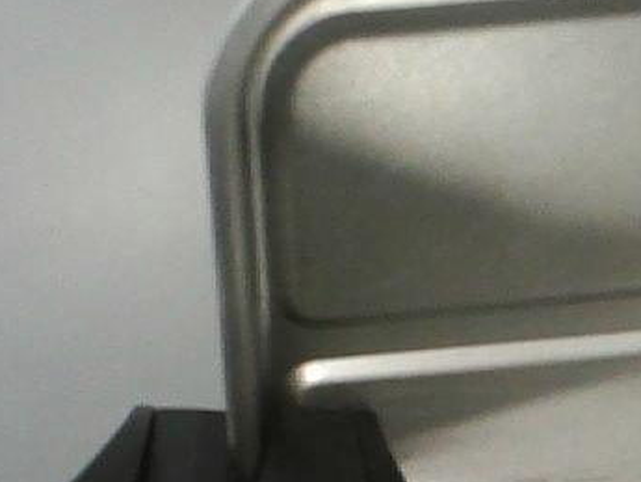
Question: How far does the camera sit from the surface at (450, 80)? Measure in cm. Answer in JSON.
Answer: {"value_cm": 11.5}

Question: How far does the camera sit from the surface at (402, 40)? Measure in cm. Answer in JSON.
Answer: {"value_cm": 11.1}

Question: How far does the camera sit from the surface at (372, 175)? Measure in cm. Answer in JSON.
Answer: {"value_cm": 11.7}

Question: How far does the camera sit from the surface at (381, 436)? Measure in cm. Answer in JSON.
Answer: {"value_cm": 11.6}

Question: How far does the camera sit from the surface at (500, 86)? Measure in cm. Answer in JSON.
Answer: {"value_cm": 11.8}

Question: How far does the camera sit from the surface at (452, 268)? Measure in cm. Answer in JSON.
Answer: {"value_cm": 12.1}

